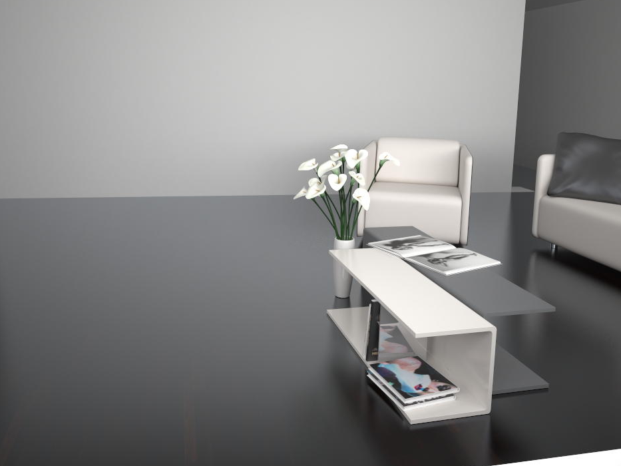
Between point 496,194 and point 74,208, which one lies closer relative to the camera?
point 74,208

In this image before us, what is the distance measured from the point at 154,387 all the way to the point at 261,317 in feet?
2.42

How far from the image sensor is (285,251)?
3.93 meters

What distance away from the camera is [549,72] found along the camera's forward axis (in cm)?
780

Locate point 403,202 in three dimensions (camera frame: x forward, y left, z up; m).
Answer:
(3.98, -0.63, 0.21)

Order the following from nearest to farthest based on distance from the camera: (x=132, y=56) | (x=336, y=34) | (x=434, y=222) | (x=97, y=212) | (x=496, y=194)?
(x=434, y=222)
(x=97, y=212)
(x=132, y=56)
(x=336, y=34)
(x=496, y=194)

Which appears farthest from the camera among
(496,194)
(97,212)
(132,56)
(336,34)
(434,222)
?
(496,194)

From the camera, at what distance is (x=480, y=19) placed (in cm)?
584

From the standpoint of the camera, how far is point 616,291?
11.0 ft

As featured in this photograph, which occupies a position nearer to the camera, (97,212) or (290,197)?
(97,212)

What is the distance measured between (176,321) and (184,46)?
3.33 m

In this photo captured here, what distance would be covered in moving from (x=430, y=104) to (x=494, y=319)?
11.6ft

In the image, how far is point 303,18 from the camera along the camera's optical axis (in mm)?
5447

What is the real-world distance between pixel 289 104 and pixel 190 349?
3.59 metres

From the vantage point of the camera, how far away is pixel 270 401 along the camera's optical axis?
2.13 meters

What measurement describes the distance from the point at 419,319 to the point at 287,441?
1.91 ft

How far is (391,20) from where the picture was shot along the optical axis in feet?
18.5

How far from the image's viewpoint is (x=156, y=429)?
1.96 metres

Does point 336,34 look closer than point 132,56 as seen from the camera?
No

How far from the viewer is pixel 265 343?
2574 mm

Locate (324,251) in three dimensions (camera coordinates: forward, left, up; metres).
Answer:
(3.94, -0.09, -0.12)

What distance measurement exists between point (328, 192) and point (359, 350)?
140 inches

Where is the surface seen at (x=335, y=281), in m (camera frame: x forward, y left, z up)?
(3.11, -0.13, -0.25)
